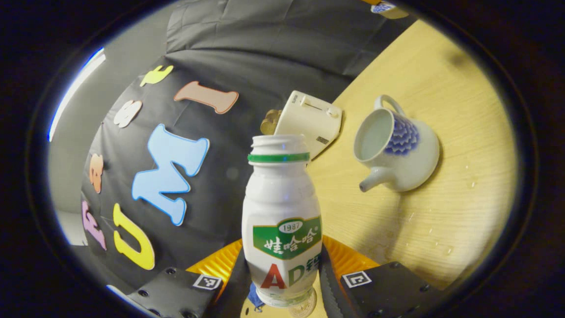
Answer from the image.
The camera sees pixel x=392, y=155 at a depth of 0.111 m.
The open teapot located at x=396, y=150 has a depth from the camera of 0.108 m.
Given pixel x=277, y=239 and pixel x=344, y=63, the farther one from the lens is pixel x=344, y=63.
Relative to the camera, pixel x=342, y=188 sits at a depth of 0.294 m.
The actual distance between the open teapot located at x=396, y=150 and pixel x=277, y=239 is close to 0.122 m.
Of pixel x=323, y=126 and pixel x=399, y=192, the one with the larger depth is pixel x=323, y=126.
